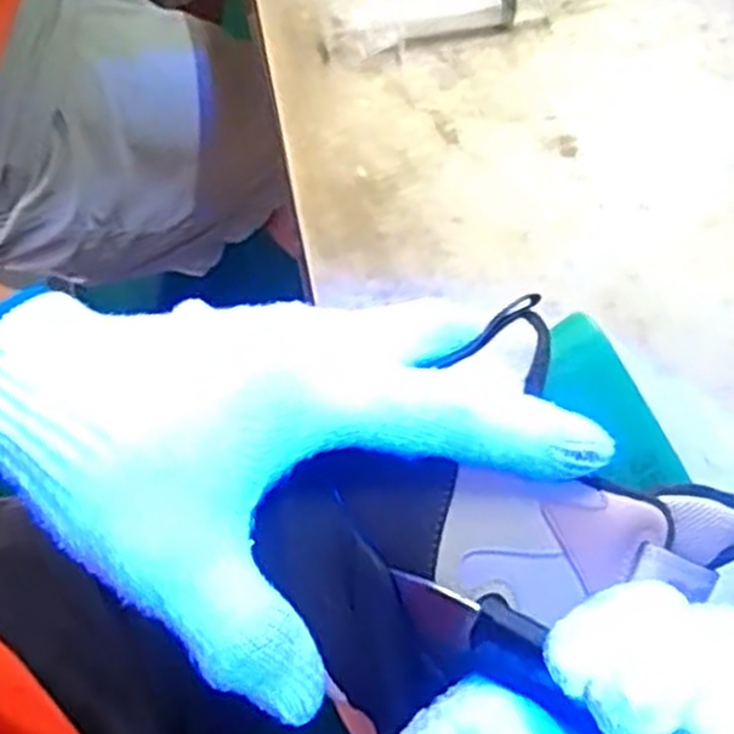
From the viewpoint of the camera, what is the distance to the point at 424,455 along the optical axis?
278mm

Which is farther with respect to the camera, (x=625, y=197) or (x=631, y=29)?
(x=631, y=29)

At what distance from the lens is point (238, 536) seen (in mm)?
258

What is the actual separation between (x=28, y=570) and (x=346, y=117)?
316 millimetres

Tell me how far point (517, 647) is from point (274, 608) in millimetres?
68

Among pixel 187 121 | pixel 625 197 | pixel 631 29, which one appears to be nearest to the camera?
pixel 625 197

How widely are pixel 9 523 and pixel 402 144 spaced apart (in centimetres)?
32.1

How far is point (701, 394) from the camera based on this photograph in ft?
1.531

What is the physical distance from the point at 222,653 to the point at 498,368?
0.121 m

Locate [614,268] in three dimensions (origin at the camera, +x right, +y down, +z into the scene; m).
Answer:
(0.131, -0.052, 0.492)

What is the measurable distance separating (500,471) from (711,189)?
0.311m

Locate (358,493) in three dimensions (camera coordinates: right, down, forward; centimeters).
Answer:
(-0.3, 3.8, 27.7)

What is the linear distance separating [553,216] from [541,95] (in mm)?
85

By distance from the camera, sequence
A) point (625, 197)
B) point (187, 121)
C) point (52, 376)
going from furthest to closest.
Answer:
point (187, 121) > point (625, 197) > point (52, 376)

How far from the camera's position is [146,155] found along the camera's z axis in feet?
2.434

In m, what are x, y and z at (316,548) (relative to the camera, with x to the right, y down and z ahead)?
(-0.015, 0.055, 0.275)

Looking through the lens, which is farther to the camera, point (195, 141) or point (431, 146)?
point (195, 141)

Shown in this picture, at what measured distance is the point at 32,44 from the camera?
2.233 ft

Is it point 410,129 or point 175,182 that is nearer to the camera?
point 410,129

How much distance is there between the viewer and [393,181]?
0.512 metres

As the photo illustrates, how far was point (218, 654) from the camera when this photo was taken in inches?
10.00

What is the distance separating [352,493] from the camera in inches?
10.89

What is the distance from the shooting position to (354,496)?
27.7 cm
